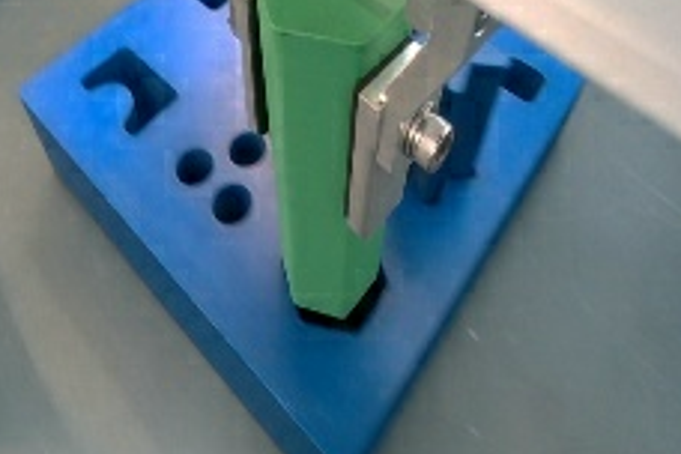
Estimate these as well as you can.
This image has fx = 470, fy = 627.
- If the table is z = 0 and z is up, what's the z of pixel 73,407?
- 0.000m.
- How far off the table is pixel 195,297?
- 0.050m.
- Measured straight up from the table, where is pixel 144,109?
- 0.020m.
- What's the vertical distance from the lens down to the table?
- 0.217m.
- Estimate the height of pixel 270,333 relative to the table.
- 0.049m.
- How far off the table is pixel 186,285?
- 0.049m.
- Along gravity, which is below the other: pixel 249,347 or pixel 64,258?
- Pixel 64,258.
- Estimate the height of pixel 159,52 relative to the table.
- 0.049m.
